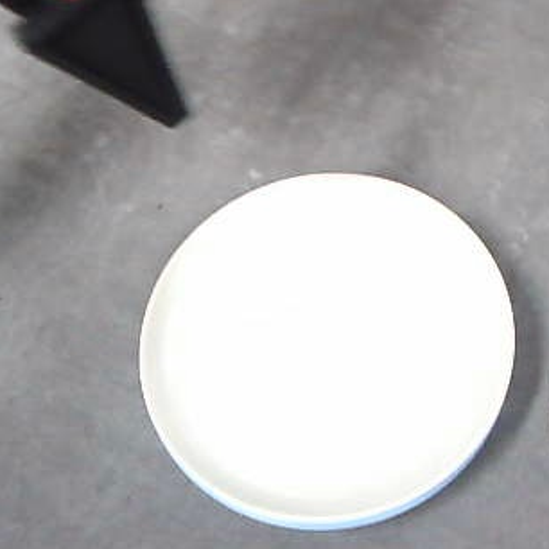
(1) Let me know the depth of the white plate. Give it in cm.
Solution: approx. 46.2 cm
(2) Ignore everything else; how wide is the white plate in cm?
Solution: approx. 20.2 cm
